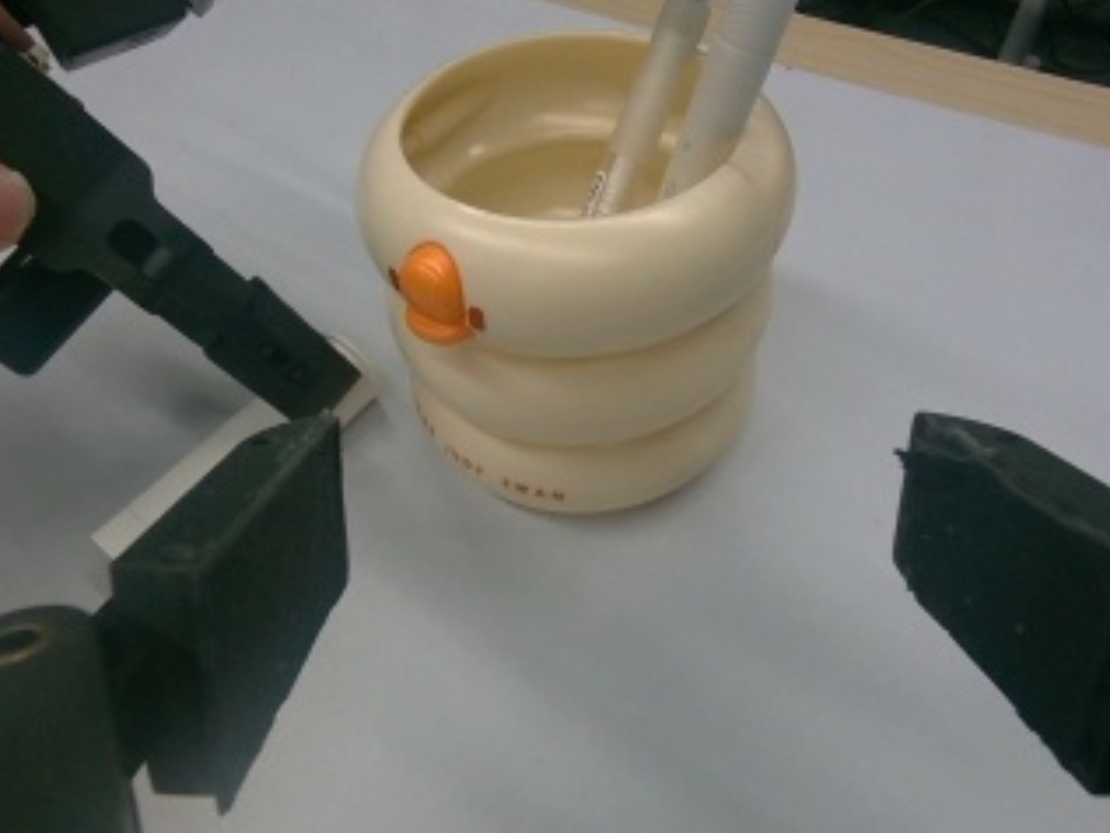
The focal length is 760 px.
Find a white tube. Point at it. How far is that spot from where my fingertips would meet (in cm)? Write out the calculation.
Where the fingertips would meet: at (610, 470), depth ~ 11.2 cm
White tube: at (747, 43), depth ~ 14.5 cm
Forward = object depth - fingertip depth = 14.5 - 11.2 = 3.3 cm
Right of the fingertips ~ 2.9 cm
Down from the fingertips ~ -7.9 cm
Straight-line distance = sqrt(forward**2 + right**2 + down**2) = sqrt(3.3**2 + 2.9**2 + (-7.9)**2) = 9.0 cm
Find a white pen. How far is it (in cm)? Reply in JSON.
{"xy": [653, 78], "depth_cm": 18.0}
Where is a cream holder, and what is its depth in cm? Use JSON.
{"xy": [583, 320], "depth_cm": 15.1}
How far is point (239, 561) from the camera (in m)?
0.070
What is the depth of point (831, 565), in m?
0.204
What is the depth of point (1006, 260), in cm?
27.3
